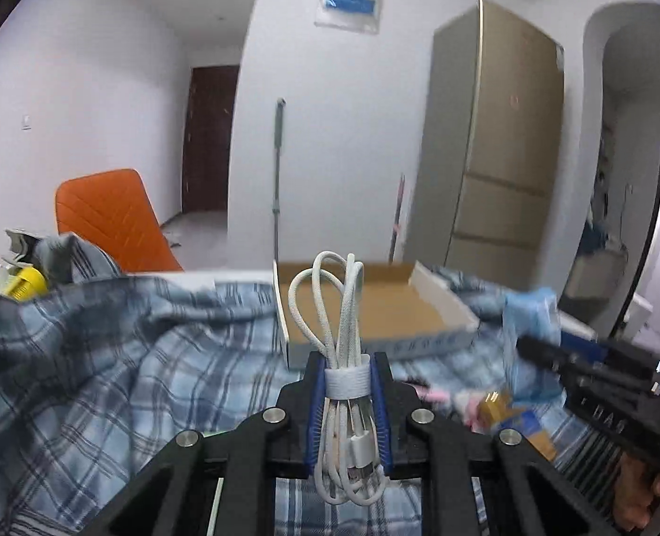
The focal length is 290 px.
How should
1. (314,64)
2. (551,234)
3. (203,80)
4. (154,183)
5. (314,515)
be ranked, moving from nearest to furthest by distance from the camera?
(314,515), (314,64), (551,234), (154,183), (203,80)

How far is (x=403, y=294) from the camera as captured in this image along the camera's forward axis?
0.460 metres

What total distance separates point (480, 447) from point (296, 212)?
1.438 m

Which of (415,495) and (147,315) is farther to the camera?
(147,315)

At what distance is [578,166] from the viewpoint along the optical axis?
41.59 inches

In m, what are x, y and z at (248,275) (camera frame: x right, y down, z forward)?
(-0.141, 0.011, 0.488)

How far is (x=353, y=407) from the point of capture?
112 millimetres

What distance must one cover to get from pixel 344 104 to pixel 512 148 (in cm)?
80.5

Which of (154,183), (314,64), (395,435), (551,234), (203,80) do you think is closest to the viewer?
(395,435)

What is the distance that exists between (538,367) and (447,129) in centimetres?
121.6

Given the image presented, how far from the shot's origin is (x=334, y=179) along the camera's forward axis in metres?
1.406

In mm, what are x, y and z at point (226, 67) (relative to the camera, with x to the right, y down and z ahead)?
(-1457, -2769, 3080)

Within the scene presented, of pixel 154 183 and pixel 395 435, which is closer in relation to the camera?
pixel 395 435

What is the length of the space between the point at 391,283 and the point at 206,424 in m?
0.370

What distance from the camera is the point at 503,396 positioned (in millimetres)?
204

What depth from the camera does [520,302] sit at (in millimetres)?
172

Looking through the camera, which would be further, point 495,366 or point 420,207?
point 420,207

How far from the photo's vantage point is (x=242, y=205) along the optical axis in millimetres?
1384

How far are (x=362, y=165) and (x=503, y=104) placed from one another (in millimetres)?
756

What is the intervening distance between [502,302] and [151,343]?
47.9 cm

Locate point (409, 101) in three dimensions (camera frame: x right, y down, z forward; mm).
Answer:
(398, -870, 1284)

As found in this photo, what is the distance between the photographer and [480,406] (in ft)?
0.670

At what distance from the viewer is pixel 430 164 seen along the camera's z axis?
1281mm
